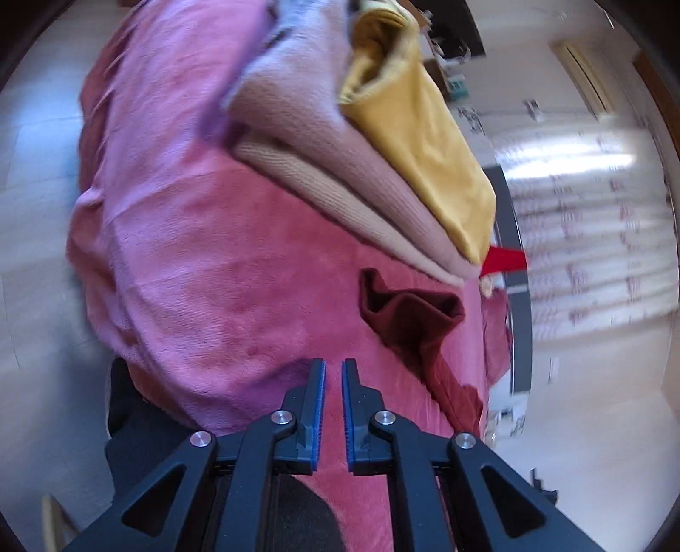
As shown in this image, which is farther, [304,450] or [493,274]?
[493,274]

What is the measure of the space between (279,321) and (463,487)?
0.102 m

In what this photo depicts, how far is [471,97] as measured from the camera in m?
1.341

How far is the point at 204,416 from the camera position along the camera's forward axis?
9.1 centimetres

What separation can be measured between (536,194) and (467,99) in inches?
34.25

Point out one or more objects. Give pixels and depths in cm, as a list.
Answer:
- pink bed (221, 272): 9.9 cm

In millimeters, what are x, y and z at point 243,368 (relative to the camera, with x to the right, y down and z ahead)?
(-38, 30, 101)

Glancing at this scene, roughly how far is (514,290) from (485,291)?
25.2 cm

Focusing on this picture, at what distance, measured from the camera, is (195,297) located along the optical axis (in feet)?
0.295

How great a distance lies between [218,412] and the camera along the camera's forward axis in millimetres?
92

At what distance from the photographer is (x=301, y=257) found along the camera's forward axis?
5.42 inches

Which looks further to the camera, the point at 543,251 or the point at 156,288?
the point at 543,251

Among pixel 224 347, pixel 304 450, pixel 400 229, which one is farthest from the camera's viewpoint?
pixel 400 229

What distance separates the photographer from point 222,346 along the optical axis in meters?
0.096

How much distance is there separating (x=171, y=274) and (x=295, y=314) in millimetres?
64

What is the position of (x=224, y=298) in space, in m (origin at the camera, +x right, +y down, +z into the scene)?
(-0.045, 0.001, 0.099)

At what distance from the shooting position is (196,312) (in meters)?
0.090

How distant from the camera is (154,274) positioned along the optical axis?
83 mm
